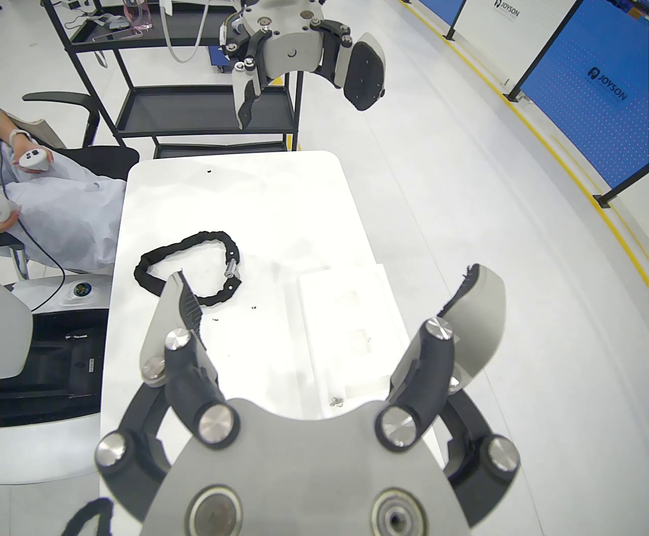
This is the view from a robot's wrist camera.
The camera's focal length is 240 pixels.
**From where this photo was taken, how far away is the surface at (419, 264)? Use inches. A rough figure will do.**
53 inches

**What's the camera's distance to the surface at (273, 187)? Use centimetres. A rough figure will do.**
68 centimetres

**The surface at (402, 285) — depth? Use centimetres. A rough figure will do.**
128 centimetres

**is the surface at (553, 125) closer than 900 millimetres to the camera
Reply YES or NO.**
NO

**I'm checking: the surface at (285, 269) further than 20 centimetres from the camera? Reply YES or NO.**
YES

